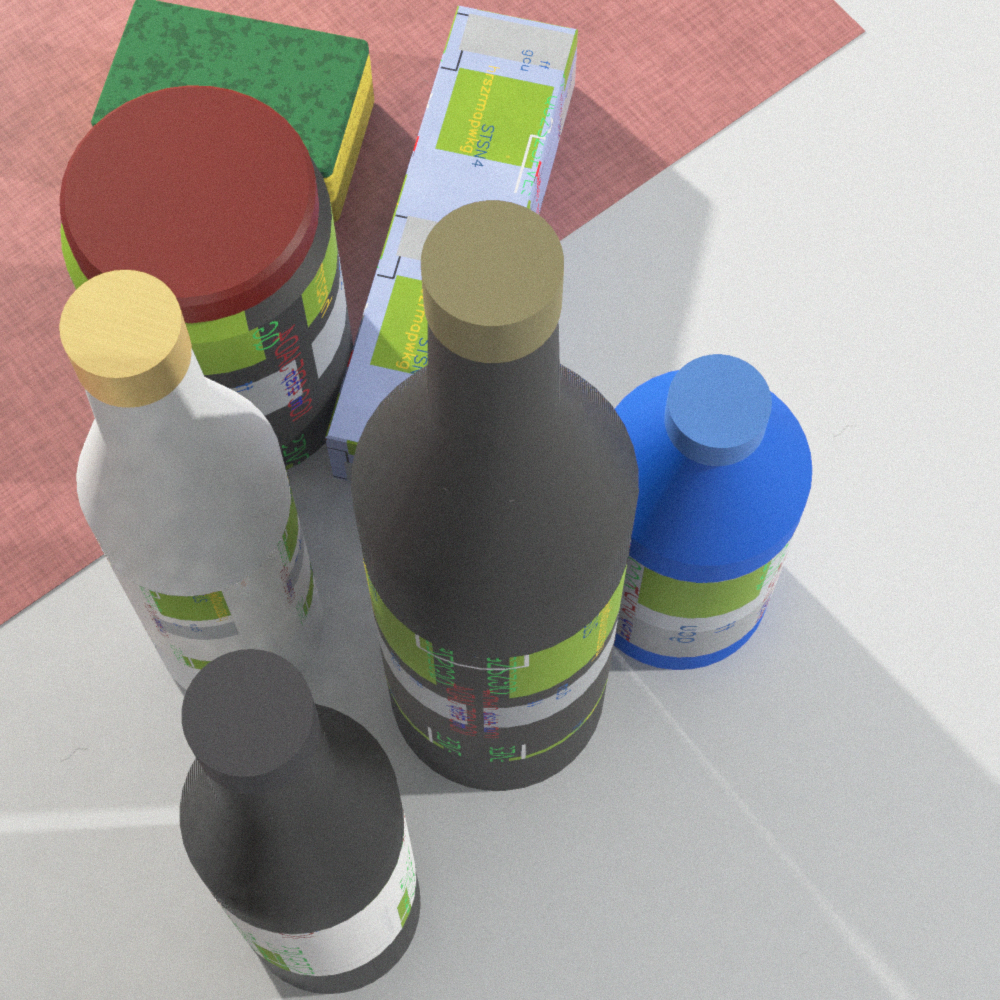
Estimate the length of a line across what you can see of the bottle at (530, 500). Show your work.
Physical span ≈ 7.4 cm
Edge pixels: (352, 471), (633, 518)
Span in pixels = √((633 - 352)² + (518 - 471)²) = 285 px
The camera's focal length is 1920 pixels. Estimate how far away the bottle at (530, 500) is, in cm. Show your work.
Depth = focal length × physical span / span in pixels = 1920 × 7.4 / 285 = 49.9 cm
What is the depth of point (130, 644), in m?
0.684
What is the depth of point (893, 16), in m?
0.786
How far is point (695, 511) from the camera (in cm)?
57.2
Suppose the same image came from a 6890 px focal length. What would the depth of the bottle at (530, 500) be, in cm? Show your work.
Depth = focal length × physical span / span in pixels = 6890 × 7.4 / 285 = 178.9 cm
